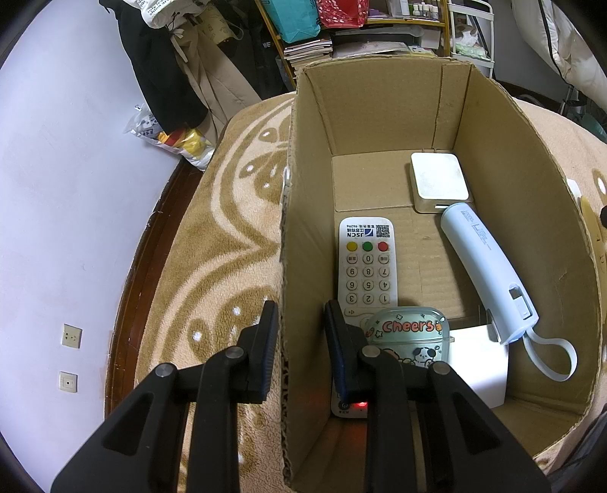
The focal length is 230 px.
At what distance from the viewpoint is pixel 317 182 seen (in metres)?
0.14

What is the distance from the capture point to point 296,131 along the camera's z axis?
107mm

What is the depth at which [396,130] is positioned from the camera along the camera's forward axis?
186 millimetres

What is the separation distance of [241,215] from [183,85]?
0.74 metres

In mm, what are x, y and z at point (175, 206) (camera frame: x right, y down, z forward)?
(-606, -202, 1013)

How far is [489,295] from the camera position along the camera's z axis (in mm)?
103

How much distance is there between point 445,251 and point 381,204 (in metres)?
0.07

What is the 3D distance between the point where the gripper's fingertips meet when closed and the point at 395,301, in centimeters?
6.6

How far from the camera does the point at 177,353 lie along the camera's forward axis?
210 mm

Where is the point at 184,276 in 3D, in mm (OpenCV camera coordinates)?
(-137, 34, 252)

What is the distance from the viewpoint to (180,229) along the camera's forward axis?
0.30 metres

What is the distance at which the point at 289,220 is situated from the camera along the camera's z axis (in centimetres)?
8.9

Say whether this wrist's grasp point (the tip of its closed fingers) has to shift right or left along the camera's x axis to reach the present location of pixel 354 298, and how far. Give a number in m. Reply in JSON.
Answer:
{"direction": "right", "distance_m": 0.037}

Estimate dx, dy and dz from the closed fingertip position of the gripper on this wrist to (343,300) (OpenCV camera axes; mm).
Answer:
(29, 1, 22)

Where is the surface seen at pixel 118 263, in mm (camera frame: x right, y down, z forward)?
(-763, 68, 762)

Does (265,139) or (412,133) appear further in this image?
(265,139)

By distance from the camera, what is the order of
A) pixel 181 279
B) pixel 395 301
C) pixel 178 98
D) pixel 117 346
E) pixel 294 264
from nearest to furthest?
pixel 294 264 → pixel 395 301 → pixel 181 279 → pixel 178 98 → pixel 117 346

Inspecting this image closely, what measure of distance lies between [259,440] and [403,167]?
27.7cm

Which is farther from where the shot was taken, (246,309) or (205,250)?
(205,250)

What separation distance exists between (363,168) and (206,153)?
35.69 inches

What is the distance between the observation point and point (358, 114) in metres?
0.17

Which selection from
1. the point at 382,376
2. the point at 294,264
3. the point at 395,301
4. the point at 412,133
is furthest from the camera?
the point at 412,133

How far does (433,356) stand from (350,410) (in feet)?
0.21

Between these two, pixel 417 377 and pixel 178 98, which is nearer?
pixel 417 377

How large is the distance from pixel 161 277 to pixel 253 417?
0.21 meters

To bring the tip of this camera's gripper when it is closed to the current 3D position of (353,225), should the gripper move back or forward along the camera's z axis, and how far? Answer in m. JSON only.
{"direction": "forward", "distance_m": 0.041}

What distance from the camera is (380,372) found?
0.06 meters
